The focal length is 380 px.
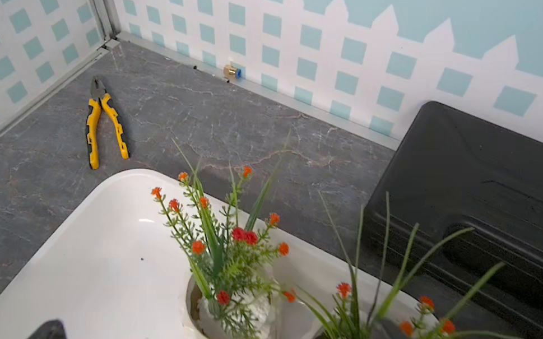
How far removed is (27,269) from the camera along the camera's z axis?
325mm

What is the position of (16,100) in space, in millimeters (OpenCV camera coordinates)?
(-449, -113, 599)

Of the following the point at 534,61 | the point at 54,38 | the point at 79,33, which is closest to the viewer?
the point at 534,61

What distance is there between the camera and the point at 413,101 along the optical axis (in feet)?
1.686

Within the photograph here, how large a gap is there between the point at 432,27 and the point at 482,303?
268mm

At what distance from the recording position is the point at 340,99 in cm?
57.0

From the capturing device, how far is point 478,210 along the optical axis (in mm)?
392

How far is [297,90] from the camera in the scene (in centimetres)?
59.8

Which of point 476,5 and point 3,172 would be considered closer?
point 476,5

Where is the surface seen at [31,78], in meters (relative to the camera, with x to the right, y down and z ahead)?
(-0.429, -0.151, 0.608)

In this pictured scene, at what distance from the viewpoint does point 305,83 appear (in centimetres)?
58.2

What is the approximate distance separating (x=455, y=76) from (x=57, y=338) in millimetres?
481

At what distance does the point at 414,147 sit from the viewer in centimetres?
43.7

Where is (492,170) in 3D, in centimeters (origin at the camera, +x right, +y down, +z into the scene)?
(22.1, -0.1, 42.2)

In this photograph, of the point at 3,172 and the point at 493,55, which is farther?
the point at 3,172

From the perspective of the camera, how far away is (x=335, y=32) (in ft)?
1.644

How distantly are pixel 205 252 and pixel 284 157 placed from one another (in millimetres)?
254

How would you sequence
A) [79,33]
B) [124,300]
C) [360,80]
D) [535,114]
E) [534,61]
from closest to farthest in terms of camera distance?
[124,300]
[534,61]
[535,114]
[360,80]
[79,33]

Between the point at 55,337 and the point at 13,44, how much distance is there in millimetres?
644

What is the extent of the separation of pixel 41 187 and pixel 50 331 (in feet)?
1.480

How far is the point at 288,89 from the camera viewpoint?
0.608 m

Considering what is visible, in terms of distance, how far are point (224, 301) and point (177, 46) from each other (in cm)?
52.6

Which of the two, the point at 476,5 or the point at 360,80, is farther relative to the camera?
the point at 360,80
